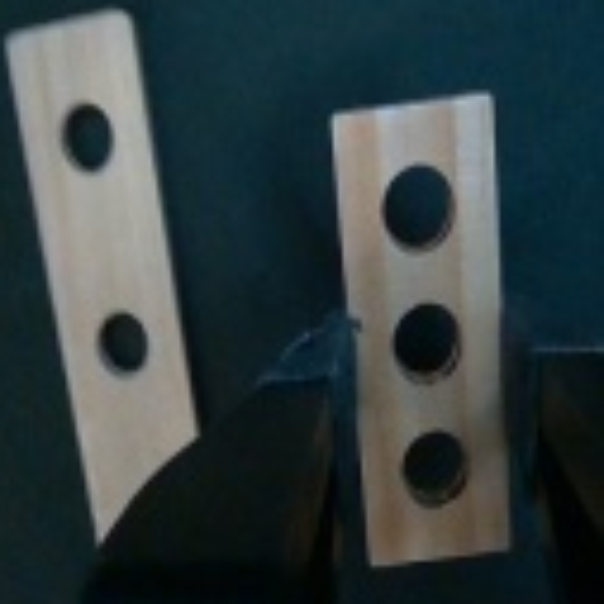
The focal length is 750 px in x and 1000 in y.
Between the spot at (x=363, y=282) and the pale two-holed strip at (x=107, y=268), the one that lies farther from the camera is the pale two-holed strip at (x=107, y=268).
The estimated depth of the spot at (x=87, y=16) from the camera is 174 mm.
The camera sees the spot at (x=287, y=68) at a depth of 174 mm.
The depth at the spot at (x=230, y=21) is 174 mm.
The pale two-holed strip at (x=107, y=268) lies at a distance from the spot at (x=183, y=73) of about 39 mm.
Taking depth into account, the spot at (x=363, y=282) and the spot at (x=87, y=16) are 85 mm apart.
